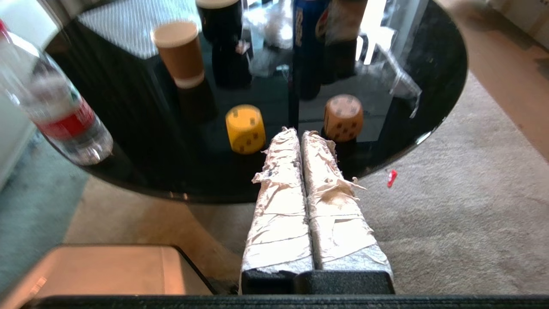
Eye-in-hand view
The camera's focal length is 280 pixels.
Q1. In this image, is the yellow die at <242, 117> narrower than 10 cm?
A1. yes

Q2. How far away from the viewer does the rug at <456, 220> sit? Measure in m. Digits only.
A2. 0.776

